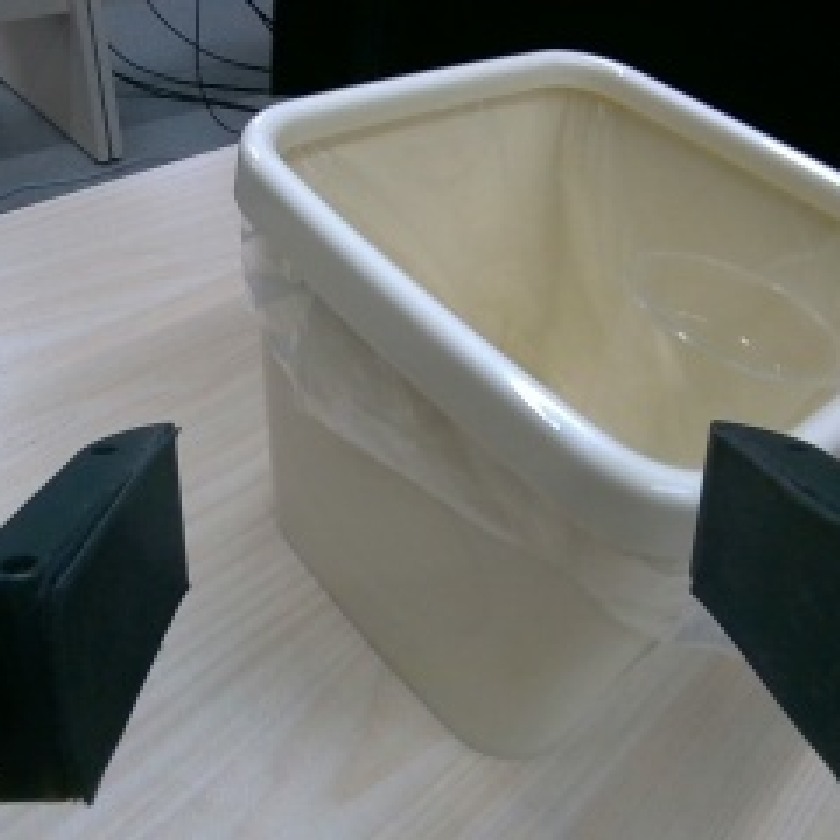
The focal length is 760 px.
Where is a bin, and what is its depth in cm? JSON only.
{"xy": [568, 271], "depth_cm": 31.1}
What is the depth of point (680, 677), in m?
0.27
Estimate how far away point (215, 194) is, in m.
0.46
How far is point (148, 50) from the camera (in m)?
2.15
